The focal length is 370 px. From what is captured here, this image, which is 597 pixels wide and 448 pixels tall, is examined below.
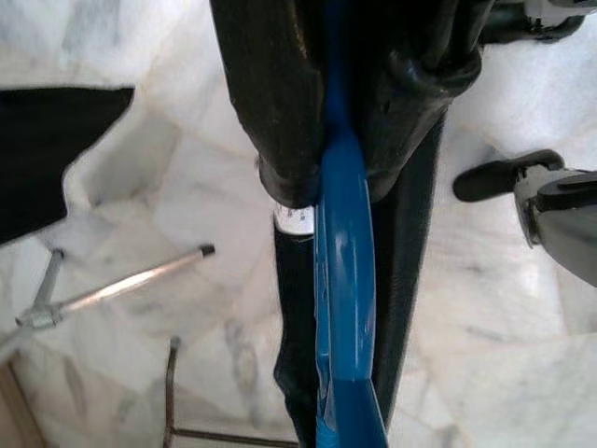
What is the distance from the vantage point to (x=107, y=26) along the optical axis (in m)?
0.828

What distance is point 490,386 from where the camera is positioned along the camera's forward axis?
2.958 feet

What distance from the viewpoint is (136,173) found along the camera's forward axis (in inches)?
36.69

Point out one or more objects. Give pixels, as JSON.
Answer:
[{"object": "blue hanger", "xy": [343, 309]}]

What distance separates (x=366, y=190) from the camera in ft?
0.218

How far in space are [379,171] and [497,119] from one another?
74.7cm

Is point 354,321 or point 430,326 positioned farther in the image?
point 430,326

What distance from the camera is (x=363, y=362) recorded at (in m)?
0.073

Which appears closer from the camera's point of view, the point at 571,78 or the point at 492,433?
the point at 571,78

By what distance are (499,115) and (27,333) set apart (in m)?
1.040

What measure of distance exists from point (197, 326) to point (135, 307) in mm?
192

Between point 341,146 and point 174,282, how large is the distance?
101.1 centimetres

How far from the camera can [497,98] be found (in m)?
0.685

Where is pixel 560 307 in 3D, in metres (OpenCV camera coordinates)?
(0.572, 0.175, 0.802)

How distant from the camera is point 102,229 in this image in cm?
99.7

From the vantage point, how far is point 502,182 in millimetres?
694

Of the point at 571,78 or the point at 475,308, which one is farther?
the point at 475,308

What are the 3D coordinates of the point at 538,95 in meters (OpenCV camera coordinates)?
(0.439, -0.243, 0.671)
